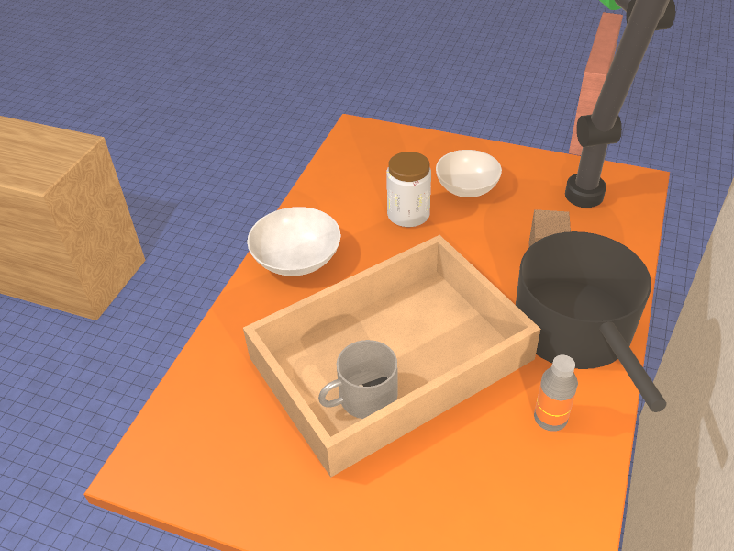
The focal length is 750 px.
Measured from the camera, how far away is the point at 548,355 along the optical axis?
119.5 centimetres

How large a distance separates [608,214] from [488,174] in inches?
9.70

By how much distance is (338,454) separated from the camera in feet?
3.420

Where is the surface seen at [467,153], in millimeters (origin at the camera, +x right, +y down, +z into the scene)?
(205, -248, 1536)

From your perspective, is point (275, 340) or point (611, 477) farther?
point (275, 340)

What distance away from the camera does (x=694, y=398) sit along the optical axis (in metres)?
1.374

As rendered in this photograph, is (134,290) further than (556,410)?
Yes

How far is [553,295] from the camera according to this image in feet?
4.261

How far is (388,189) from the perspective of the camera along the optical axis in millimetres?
1402

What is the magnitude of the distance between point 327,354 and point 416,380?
0.152 metres

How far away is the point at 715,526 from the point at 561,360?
0.299 meters

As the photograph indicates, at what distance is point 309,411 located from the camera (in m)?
1.061

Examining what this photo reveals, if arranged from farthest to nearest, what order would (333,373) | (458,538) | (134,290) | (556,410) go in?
(134,290) > (333,373) > (556,410) > (458,538)

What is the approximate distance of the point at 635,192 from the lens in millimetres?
1492

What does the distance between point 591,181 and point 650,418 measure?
742 millimetres

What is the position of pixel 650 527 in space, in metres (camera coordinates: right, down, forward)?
(0.567, 0.502, 1.503)

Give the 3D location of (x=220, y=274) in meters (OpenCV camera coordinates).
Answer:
(-0.496, -0.005, 2.553)

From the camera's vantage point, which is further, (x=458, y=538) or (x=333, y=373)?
(x=333, y=373)

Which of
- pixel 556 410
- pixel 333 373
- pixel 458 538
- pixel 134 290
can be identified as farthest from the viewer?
pixel 134 290

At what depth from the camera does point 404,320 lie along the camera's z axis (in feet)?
4.166

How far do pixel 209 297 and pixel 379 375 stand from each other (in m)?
1.399

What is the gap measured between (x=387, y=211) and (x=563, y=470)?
60.3 cm

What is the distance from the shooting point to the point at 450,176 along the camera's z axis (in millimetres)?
1531
